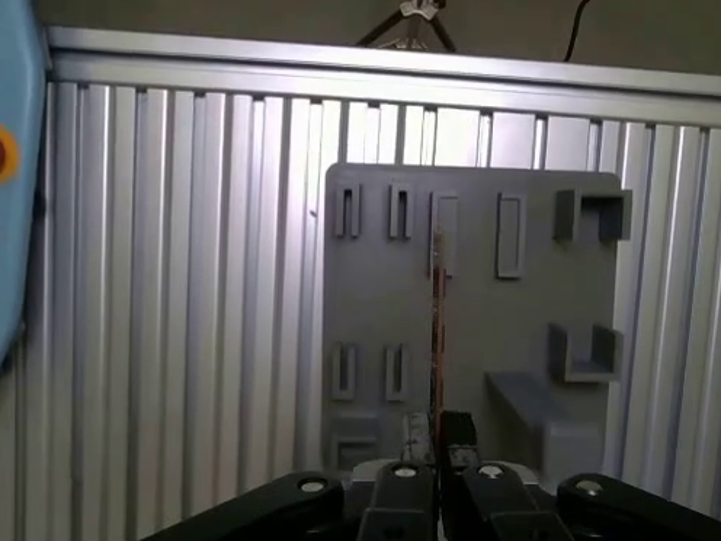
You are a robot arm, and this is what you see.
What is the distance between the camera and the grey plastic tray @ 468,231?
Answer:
~39.5 cm
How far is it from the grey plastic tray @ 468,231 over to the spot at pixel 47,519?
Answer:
~36.8 cm
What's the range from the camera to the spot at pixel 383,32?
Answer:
~91.9 cm
